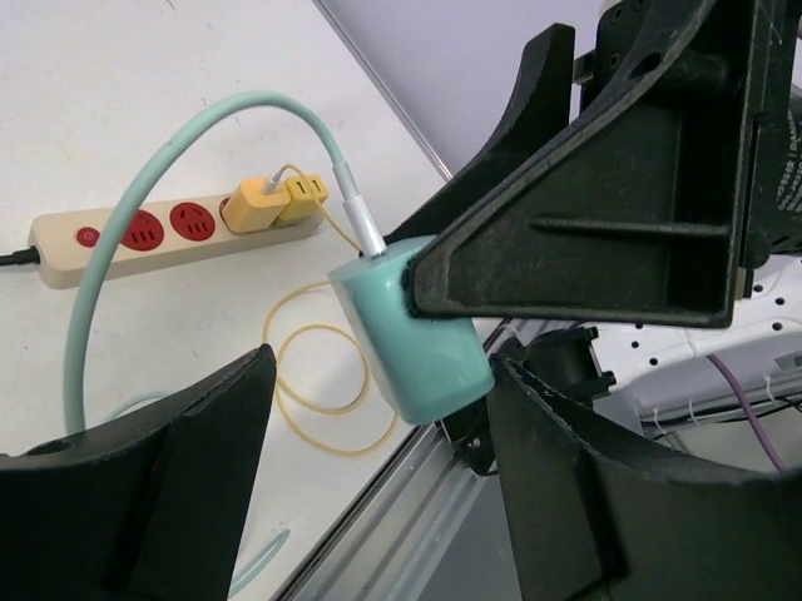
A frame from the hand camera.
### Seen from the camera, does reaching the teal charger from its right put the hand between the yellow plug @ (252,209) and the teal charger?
No

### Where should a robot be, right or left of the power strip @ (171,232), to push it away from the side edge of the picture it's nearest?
Left

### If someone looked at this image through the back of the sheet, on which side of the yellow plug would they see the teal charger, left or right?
Left

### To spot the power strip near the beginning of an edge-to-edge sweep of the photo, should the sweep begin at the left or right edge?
Left

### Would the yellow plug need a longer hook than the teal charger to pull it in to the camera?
Yes

